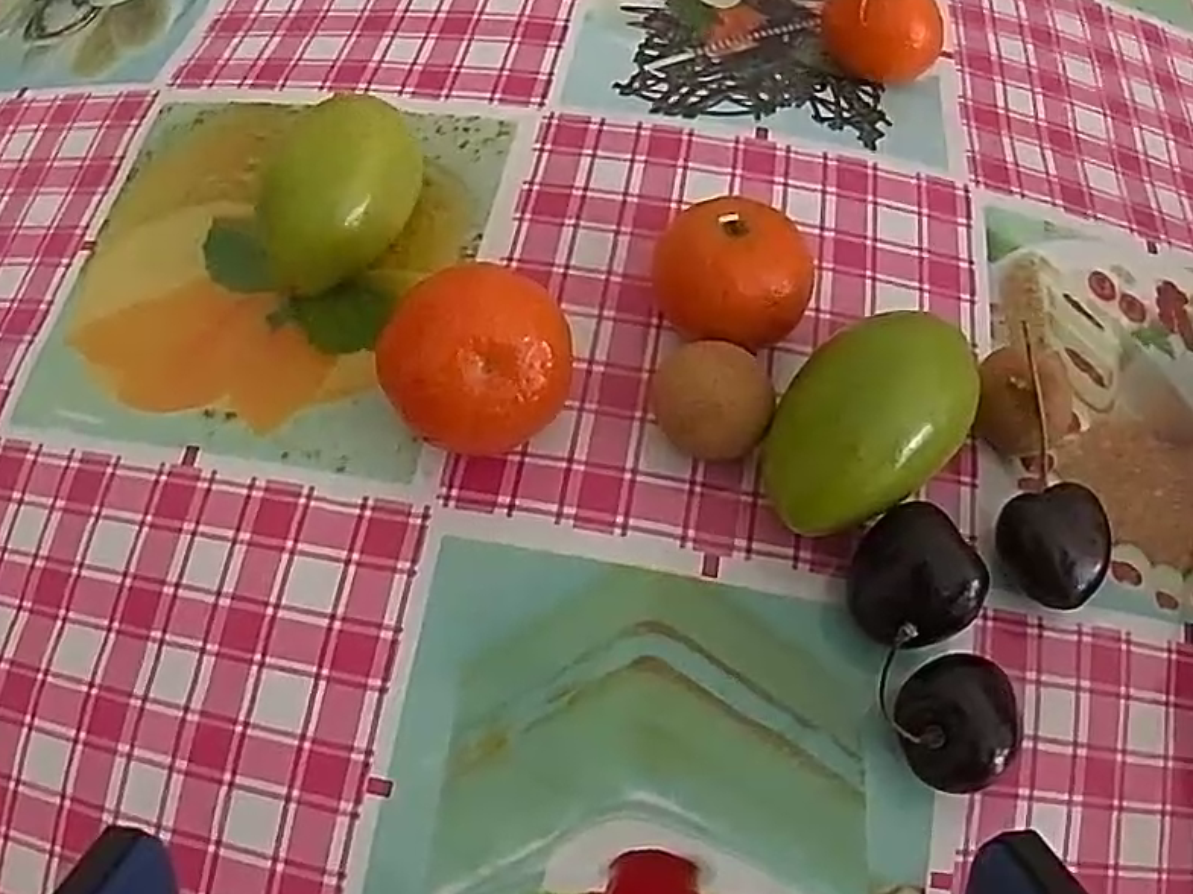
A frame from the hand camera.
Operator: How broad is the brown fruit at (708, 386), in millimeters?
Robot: That'd be about 26mm.
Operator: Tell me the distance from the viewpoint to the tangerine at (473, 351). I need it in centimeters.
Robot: About 17.7cm from the camera.
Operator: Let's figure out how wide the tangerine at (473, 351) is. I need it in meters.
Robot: Something like 0.039m.
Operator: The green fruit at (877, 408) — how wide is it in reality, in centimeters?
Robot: About 3.4cm, judging by the image.
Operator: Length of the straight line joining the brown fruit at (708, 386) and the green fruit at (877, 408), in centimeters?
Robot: Roughly 3.5cm in a straight line.
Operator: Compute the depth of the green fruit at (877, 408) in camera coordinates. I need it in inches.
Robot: Depth: 6.8in.
